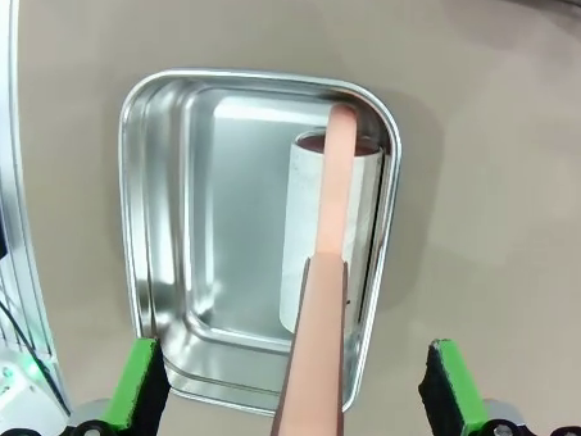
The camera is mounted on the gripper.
**Question:** Between point (549, 246) and point (113, 410), which is further from where the shot was taken?
**Answer:** point (549, 246)

**Question:** Compare point (136, 299) with the handle at (316, 405): which one is closer to the camera?
**Answer:** the handle at (316, 405)

**Question:** does the camera sit more than 4.3 inches from point (525, 130)
**Answer:** yes

